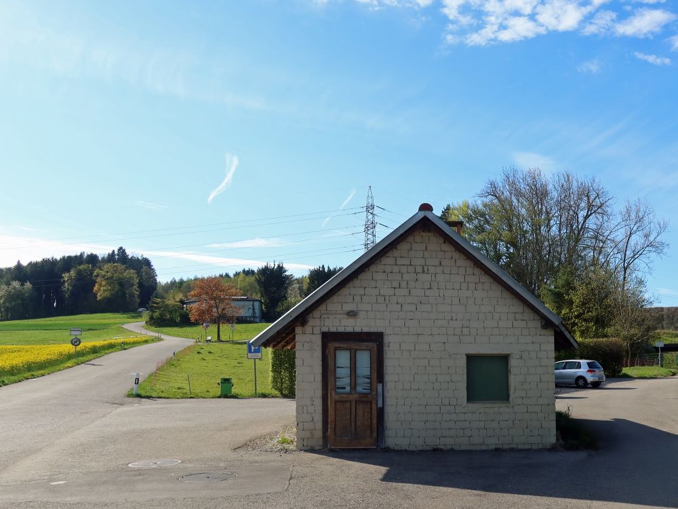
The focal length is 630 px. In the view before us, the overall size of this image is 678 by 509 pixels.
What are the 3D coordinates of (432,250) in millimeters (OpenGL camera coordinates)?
(2121, 100, -14211)

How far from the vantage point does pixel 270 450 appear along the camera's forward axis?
13781 millimetres

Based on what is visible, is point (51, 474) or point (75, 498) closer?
point (75, 498)

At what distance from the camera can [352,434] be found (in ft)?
44.5

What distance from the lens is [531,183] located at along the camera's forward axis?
51.6 meters

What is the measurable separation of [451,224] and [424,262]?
206 centimetres

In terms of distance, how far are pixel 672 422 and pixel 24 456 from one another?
17640 mm

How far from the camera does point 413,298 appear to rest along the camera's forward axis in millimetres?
13977

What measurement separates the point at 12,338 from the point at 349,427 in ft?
254

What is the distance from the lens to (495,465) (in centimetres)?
1224

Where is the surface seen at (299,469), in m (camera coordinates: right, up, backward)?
(-0.75, -4.04, -11.84)

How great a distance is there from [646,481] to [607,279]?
39.5 metres

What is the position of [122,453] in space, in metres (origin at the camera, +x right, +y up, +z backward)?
(-4.83, -4.42, -14.03)

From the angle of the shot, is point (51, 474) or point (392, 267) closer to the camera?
point (51, 474)

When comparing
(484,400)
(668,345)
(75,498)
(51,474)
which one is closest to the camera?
(75,498)

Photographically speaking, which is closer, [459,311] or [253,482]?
[253,482]

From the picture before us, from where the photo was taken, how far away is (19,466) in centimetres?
1257

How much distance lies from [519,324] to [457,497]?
16.8ft

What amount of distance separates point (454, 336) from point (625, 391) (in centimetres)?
1965

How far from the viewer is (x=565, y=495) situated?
1007cm

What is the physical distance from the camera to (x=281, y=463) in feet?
40.9

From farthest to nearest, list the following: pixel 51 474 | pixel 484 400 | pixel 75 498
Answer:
pixel 484 400
pixel 51 474
pixel 75 498

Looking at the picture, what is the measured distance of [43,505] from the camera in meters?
9.46
